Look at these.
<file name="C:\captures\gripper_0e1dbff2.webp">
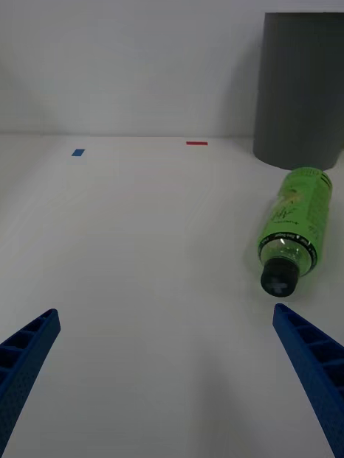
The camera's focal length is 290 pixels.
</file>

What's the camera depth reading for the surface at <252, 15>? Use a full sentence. Relative to the camera, the surface at <252, 15> sits at a depth of 20.8 inches.
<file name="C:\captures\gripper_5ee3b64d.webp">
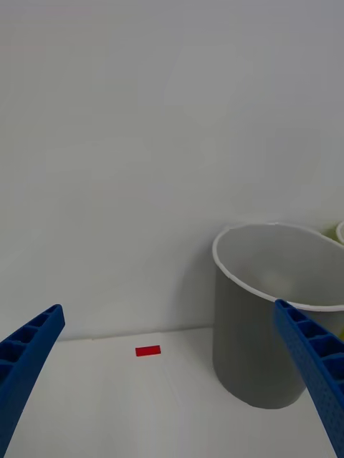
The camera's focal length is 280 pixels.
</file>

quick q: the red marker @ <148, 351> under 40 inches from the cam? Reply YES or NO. YES.
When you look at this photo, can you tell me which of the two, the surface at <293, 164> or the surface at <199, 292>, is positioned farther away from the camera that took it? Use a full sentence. Of the two, the surface at <293, 164> and the surface at <199, 292>, the farther is the surface at <199, 292>.
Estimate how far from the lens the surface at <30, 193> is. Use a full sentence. The surface at <30, 193> has a depth from the camera of 15.5 inches.
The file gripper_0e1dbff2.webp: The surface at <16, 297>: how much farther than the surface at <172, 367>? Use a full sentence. The surface at <16, 297> is more remote from the camera than the surface at <172, 367> by 2.1 inches.
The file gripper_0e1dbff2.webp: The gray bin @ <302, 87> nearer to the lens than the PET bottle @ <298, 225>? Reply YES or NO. NO.
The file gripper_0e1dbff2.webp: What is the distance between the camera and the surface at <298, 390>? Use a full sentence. The depth at the surface at <298, 390> is 8.3 inches.
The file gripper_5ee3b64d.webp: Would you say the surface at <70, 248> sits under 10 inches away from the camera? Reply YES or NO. NO.
